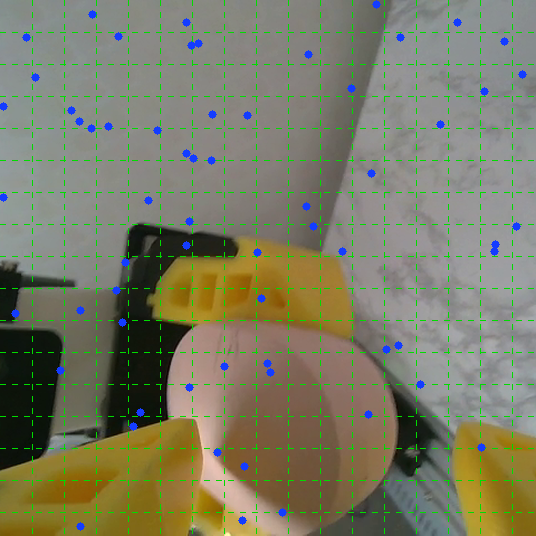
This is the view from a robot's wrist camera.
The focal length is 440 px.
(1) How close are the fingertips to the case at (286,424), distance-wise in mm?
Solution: 10 millimetres away.
